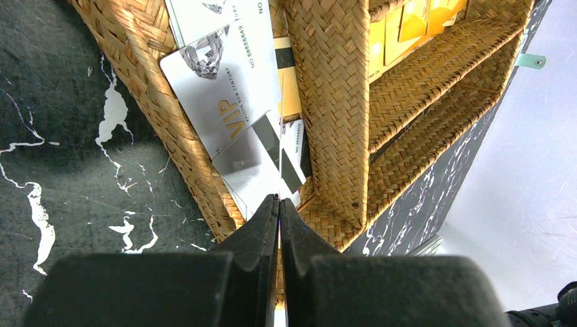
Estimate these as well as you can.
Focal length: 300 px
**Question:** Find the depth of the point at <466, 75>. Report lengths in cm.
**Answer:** It's roughly 35.7 centimeters from the lens.

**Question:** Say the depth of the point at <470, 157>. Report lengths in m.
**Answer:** I'd estimate 0.632 meters.

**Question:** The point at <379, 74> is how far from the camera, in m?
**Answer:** I'd estimate 0.254 meters.

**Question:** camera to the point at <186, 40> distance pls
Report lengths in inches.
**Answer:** That's 5.7 inches.

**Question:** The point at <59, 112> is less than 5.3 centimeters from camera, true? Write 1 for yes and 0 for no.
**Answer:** 0

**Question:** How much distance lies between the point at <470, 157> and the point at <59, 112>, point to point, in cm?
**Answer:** Straight line: 71.3 centimeters.

